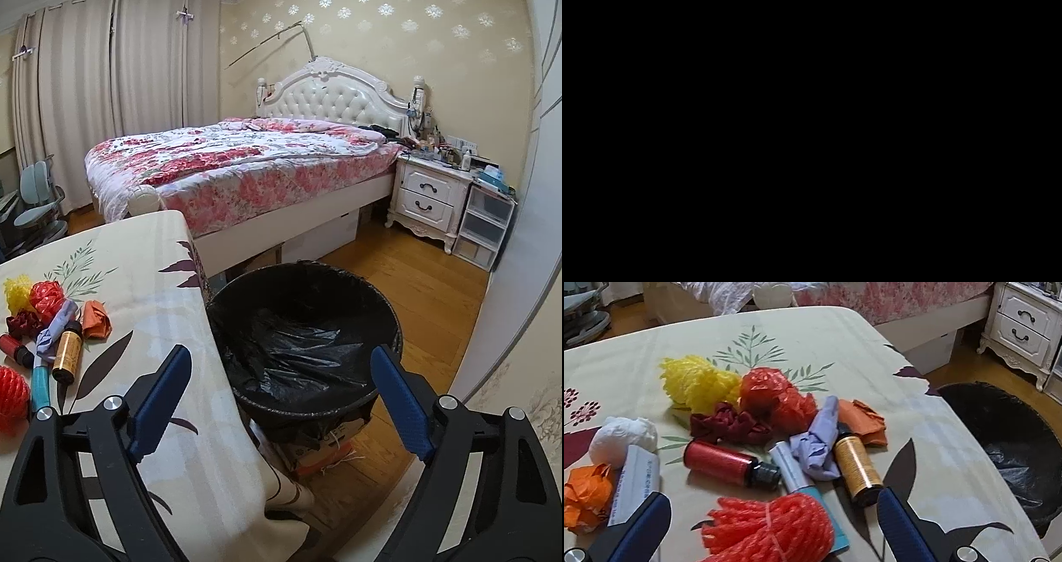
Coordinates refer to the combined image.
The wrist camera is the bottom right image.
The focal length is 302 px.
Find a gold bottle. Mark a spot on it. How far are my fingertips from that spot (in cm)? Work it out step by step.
Where the fingertips would meet: pixel (769, 492), depth ≈ 13.1 cm
Gold bottle: pixel (857, 470), depth ≈ 20.2 cm
Ahead = object depth - fingertip depth = 20.2 - 13.1 = 7.1 cm
Right of the fingertips ≈ 6.1 cm
Down from the fingertips ≈ 0.4 cm
Total distance = √(ahead² + right² + down²) = √(7.1² + 6.1² + 0.4²) = 9.4 cm
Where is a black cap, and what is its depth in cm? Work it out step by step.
Position in the image: (764, 475)
Edge pixels: (750, 472), (780, 478)
Span in pixels = √((780 - 750)² + (478 - 472)²) = 31 px
True span ≈ 2.1 cm
Depth = focal length · true span / span in pixels = 302 · 2.1 / 31 = 20.5 cm
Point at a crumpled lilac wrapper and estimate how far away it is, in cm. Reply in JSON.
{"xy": [818, 442], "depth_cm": 22.1}
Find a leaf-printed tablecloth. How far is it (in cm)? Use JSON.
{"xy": [931, 428], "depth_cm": 26.3}
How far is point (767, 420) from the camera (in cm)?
25.3
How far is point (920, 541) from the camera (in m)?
0.077
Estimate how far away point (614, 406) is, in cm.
30.1
